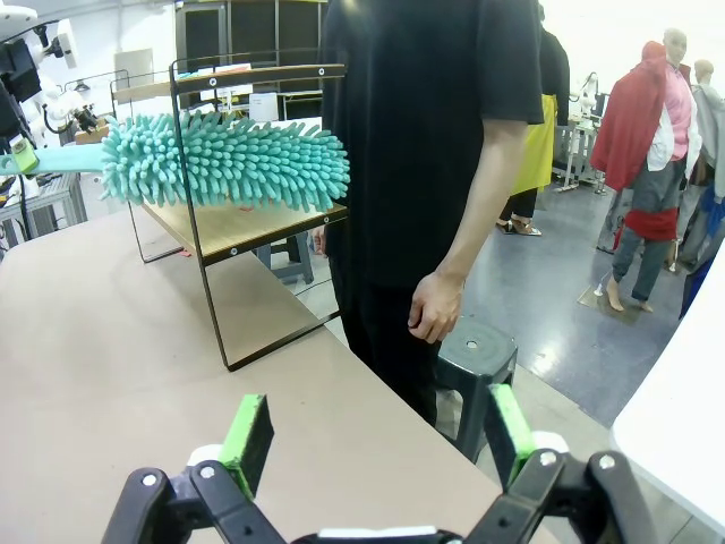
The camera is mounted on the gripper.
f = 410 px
Q1. What's the distance from my viewpoint to point x=381, y=501 (centimetres)?
A1. 34.0 cm.

Q2. Distance of point x=633, y=218 from the lens (centimetres)?
A2. 183.6 cm.

Q3. Tell me how far into the scene point x=114, y=247 sits, measured from the camera. (Unit: centimetres)
A3. 80.8 cm.

Q4. Quick one: depth of point x=56, y=356 (centimetres)?
A4. 48.7 cm.

Q5. Does point x=503, y=74 lie farther from the camera than point x=198, y=50?
A5. No.

Q6. distance camera point x=196, y=18
(Unit: centimetres)
A6. 580.9 cm.

